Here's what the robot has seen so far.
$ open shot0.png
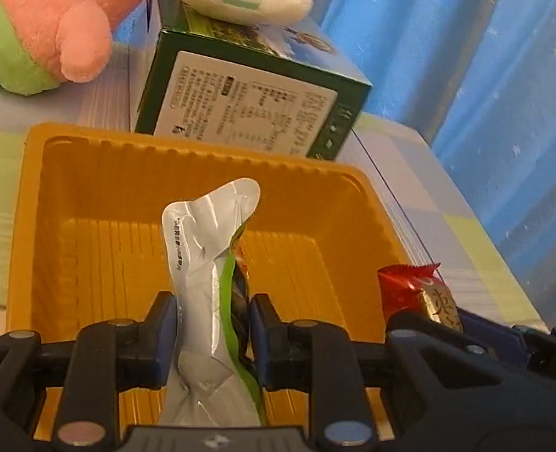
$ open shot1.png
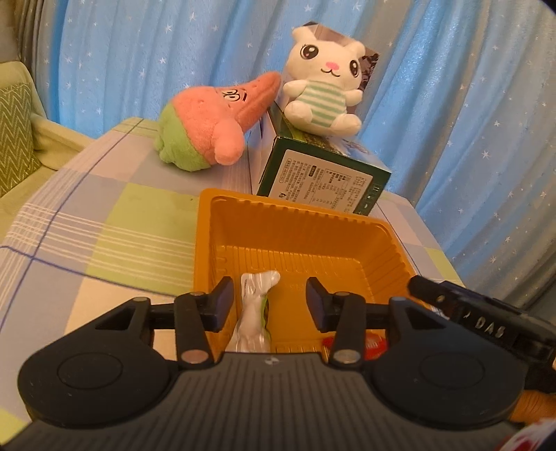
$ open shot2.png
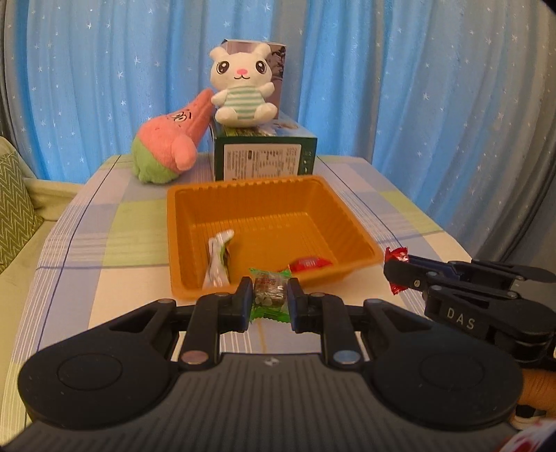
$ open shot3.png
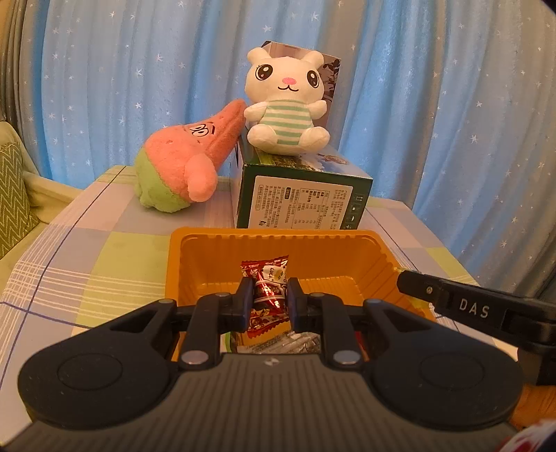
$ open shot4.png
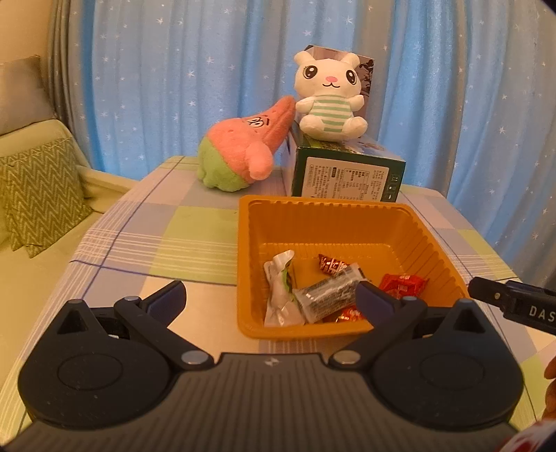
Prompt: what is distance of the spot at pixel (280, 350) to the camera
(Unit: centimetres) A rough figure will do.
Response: It's roughly 24 cm from the lens.

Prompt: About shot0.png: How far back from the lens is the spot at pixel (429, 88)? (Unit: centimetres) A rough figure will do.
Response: About 71 cm.

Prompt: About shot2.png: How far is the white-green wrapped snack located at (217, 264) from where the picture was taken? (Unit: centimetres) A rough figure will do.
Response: 33 cm or so.

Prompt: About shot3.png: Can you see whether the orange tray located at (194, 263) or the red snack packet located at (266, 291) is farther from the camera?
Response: Looks like the orange tray.

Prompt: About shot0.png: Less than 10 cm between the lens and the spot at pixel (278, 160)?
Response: no

